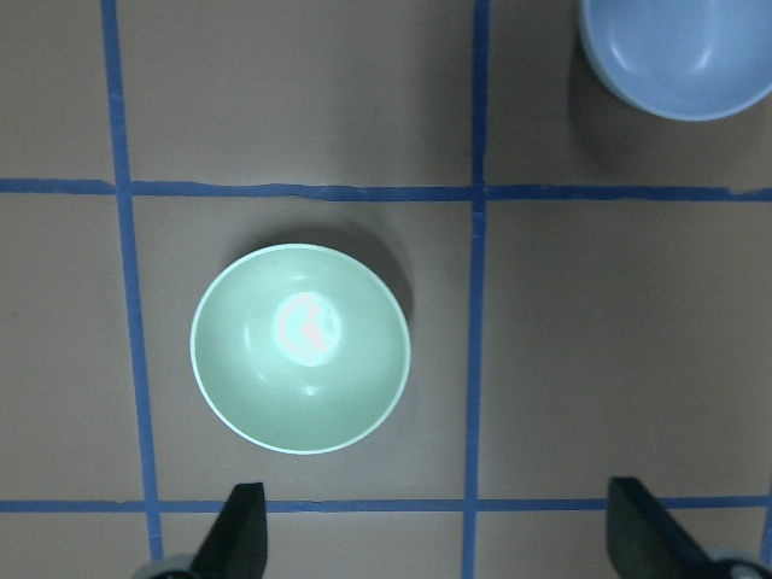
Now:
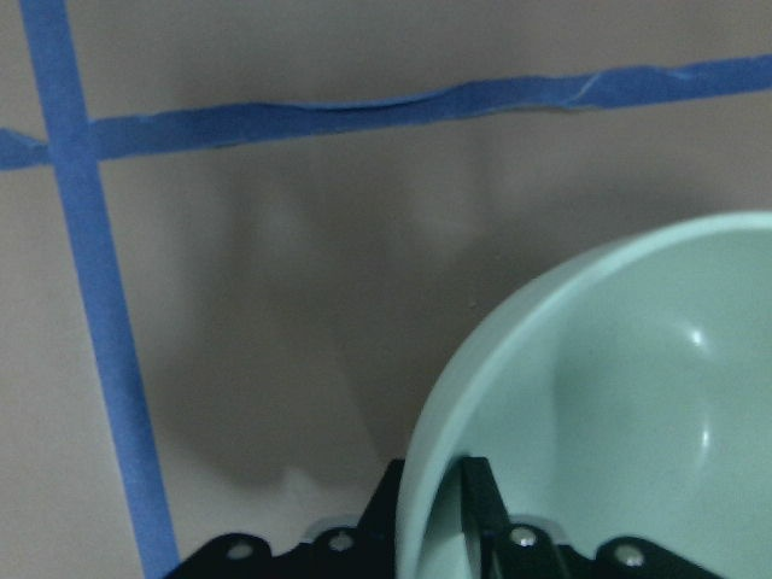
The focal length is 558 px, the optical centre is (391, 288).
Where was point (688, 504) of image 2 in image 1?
[375, 375]
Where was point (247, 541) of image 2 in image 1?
on the gripper
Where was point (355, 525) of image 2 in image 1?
on the gripper
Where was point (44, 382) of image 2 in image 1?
[122, 279]
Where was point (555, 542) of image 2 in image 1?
on the gripper
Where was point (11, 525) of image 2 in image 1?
[103, 332]
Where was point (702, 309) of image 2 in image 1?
[382, 291]
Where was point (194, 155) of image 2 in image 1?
[189, 200]
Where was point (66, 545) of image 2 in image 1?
[122, 345]
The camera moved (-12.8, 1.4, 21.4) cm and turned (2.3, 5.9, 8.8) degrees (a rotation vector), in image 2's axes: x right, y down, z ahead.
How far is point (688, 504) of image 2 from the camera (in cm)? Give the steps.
In image 1: (375, 375)
Lens distortion: small
Corrected for the turn = (375, 375) rotated by (-2.3, -5.9, -8.8) degrees = (333, 405)
Disparity in x = 333 − 688 = -355 px
Pixels from centre = 333 − 391 = -58 px
Depth = (focal length × move right − pixels from centre × move ahead) / disparity = (558 × (-12.8) − (-58) × 21.4) / (-355) = (-7142.4 − (-1241.2)) / (-355) = -5901.2 / (-355) = 16.6 cm
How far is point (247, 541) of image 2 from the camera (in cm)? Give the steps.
In image 1: it moves with the camera, so can't triangulate
Estimated depth ≈ 11.0 cm
